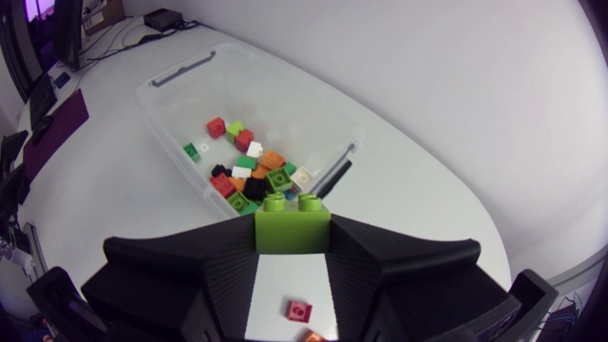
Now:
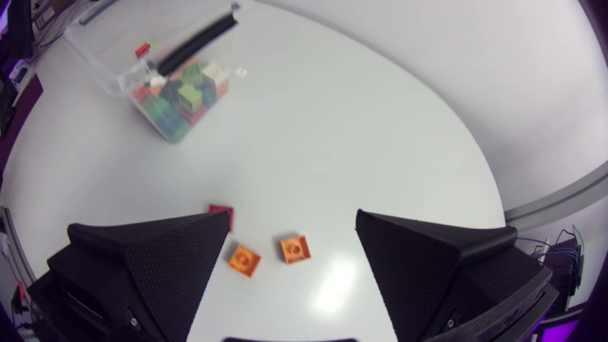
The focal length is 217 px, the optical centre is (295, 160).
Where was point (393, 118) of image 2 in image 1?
[439, 223]
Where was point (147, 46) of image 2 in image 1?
[222, 122]
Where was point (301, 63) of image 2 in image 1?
[371, 167]
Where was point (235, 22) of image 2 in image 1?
[350, 163]
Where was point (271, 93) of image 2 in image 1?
[346, 200]
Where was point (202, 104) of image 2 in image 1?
hidden
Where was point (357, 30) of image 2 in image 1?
[417, 130]
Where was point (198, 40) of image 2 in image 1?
[324, 187]
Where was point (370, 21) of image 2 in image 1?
[431, 124]
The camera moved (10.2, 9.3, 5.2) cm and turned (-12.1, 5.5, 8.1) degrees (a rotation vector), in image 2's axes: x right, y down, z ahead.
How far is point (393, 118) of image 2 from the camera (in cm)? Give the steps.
Same point in image 1: (439, 223)
Lens distortion: too large to triangulate
Depth ≈ 38.5 cm
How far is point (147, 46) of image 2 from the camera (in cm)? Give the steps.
Same point in image 1: (222, 122)
Lens distortion: too large to triangulate
Depth ≈ 31.5 cm
